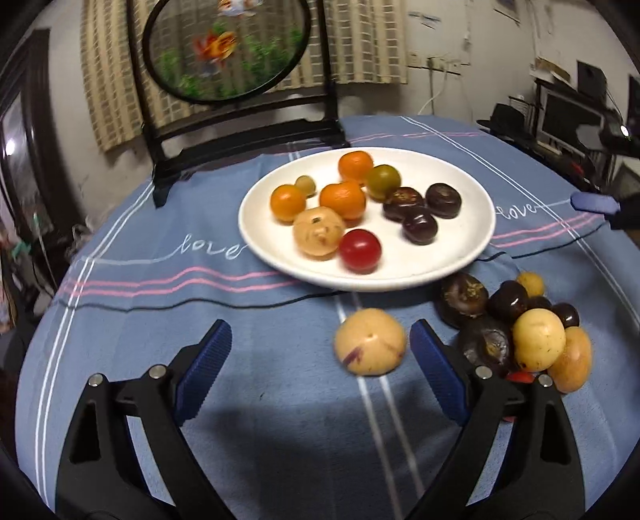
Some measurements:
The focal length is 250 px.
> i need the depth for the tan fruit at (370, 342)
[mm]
Approx. 124 millimeters
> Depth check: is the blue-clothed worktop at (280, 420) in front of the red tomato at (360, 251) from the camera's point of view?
Yes
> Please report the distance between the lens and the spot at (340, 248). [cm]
Approx. 18.1 centimeters
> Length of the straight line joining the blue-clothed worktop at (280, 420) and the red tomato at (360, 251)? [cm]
Approx. 12.3 centimeters
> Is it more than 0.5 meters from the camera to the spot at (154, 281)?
No
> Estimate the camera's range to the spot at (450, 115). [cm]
Approx. 102.2 centimeters
